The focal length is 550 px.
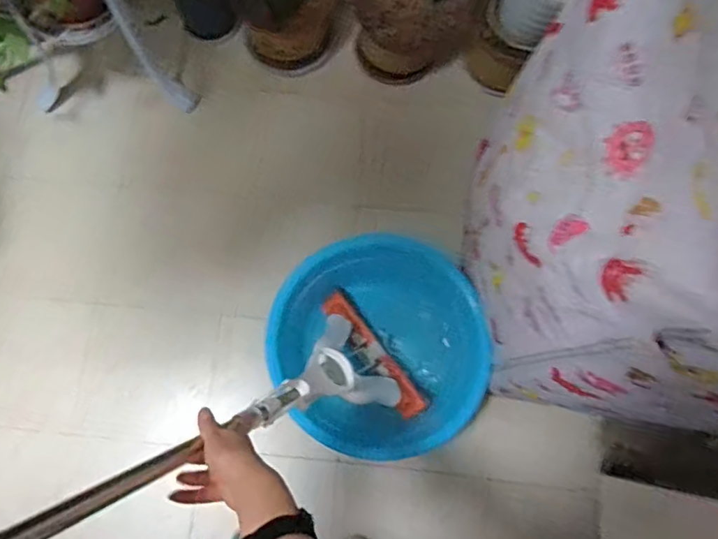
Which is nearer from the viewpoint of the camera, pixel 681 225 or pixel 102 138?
pixel 681 225

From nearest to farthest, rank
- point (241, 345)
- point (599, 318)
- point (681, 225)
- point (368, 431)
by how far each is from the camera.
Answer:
point (681, 225) → point (599, 318) → point (368, 431) → point (241, 345)

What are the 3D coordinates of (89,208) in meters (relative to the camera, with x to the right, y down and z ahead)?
(-0.626, -0.142, 1.223)

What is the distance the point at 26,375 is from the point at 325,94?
3.051ft

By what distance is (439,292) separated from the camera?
3.829 ft

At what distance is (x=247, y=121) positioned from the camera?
1307 mm

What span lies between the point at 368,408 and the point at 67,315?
0.695 meters

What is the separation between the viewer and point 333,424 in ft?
3.387

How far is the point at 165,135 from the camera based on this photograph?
128.6 cm

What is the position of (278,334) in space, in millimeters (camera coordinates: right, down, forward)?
(-160, 128, 1072)

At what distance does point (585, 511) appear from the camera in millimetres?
1047

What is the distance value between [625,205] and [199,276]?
2.919 ft

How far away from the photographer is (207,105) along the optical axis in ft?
4.308

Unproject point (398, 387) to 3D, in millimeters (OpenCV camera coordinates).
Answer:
(76, 231, 1078)

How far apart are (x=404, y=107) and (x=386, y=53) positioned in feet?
0.418

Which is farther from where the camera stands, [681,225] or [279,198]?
[279,198]

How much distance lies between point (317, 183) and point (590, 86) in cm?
69.6

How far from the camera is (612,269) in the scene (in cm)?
56.9

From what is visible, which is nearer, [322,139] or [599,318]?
[599,318]

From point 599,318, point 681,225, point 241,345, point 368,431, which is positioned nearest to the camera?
point 681,225

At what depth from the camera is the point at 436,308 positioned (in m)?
1.171

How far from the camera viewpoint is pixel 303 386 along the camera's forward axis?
795 mm

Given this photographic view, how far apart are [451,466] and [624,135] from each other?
800 millimetres
